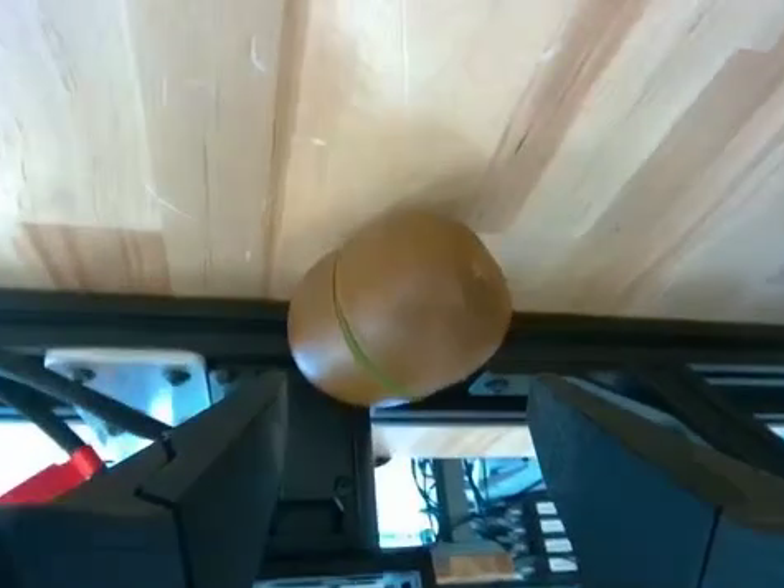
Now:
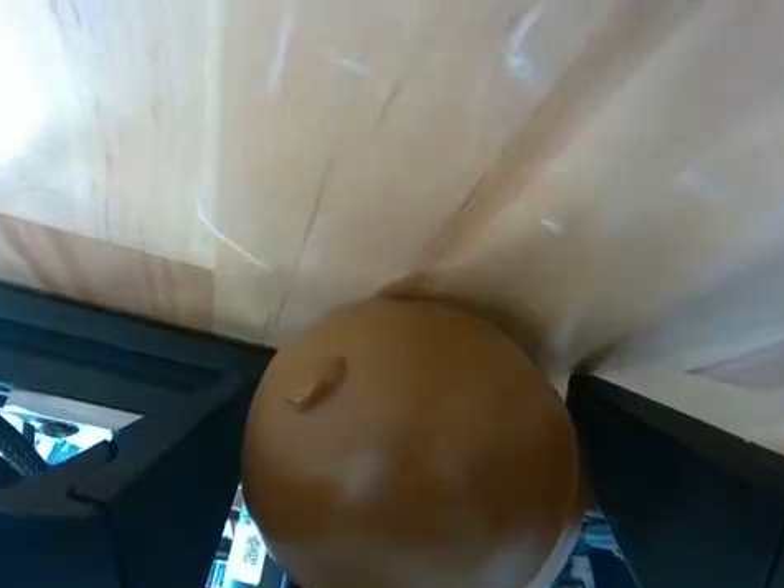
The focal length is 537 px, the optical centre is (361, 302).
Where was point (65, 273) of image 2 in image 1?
[69, 263]
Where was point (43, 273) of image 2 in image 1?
[55, 269]
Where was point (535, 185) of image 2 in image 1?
[299, 121]
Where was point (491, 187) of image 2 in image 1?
[280, 128]
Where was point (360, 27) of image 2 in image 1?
[194, 65]
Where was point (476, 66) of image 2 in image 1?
[245, 70]
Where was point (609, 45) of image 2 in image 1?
[288, 50]
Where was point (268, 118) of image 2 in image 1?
[168, 116]
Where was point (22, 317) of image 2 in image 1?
[45, 303]
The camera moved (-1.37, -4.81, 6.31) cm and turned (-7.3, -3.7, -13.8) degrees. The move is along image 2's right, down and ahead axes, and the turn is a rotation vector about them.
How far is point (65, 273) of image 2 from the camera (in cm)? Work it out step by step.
Match in image 1: (69, 263)
Lens distortion: small
Corrected for the turn = (69, 263) rotated by (7.3, 3.7, 13.8) degrees = (131, 132)
Shift in y = 132 - 273 = -141 px
Pixels from centre = 132 - 302 = -170 px
Depth = (focal length * move down - pixels from centre * move ahead) / shift = (537 * (-4.81) - (-170) * 6.31) / (-141) = (-2582.97 - (-1072.7)) / (-141) = -1510.27 / (-141) = 10.7 cm
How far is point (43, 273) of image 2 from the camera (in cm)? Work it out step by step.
Match in image 1: (55, 269)
Lens distortion: small
Corrected for the turn = (55, 269) rotated by (7.3, 3.7, 13.8) degrees = (117, 134)
Shift in y = 134 - 273 = -139 px
Pixels from centre = 134 - 302 = -168 px
Depth = (focal length * move down - pixels from centre * move ahead) / shift = (537 * (-4.81) - (-168) * 6.31) / (-139) = (-2582.97 - (-1060.08)) / (-139) = -1522.89 / (-139) = 11.0 cm
